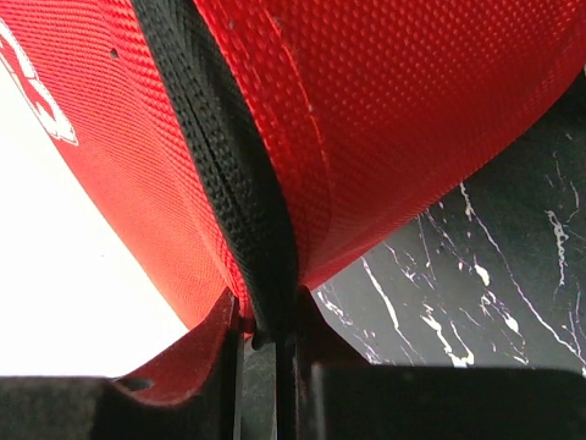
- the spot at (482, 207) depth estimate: 6.4 in
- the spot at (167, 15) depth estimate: 2.7 in
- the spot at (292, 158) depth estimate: 3.1 in
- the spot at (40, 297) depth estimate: 21.9 in
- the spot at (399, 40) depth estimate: 3.0 in
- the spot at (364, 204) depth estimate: 3.6 in
